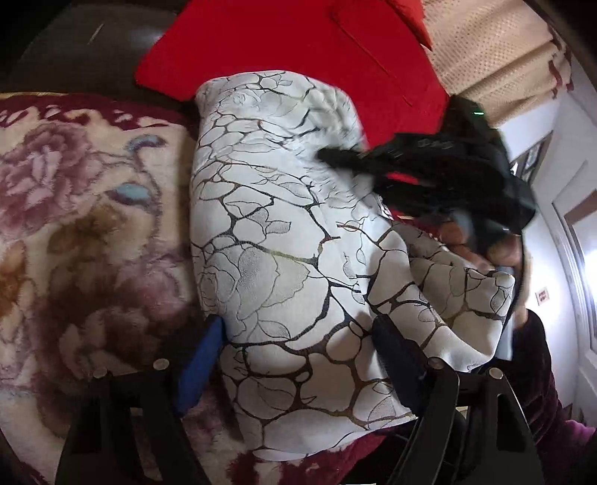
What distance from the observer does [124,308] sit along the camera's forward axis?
11.1 cm

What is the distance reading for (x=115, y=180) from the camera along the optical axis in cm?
14.1

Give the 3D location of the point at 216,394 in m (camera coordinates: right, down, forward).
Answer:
(-0.051, 0.086, 0.117)

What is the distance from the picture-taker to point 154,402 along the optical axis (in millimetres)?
51

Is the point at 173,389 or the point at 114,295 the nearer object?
the point at 173,389

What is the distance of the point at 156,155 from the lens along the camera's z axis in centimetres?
18.0

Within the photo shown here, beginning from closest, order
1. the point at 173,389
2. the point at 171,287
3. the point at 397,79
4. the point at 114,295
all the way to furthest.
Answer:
1. the point at 173,389
2. the point at 114,295
3. the point at 171,287
4. the point at 397,79

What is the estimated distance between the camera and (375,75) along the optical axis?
1.287 feet

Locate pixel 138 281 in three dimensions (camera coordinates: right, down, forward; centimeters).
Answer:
(-10.6, 1.7, 12.5)

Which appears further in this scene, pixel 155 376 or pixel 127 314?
pixel 127 314

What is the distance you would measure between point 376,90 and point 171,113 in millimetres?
451

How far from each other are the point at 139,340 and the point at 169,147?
0.624 feet

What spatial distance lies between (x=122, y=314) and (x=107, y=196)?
0.319 ft

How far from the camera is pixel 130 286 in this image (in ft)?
0.393

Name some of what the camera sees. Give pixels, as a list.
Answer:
- floral blanket (74,224)
- large garment (275,224)
- dark red sleeve (540,372)
- red cloth (298,44)
- beige curtain (484,55)

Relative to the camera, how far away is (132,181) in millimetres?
151

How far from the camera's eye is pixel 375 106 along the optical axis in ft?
1.448

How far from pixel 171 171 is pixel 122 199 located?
0.190 ft
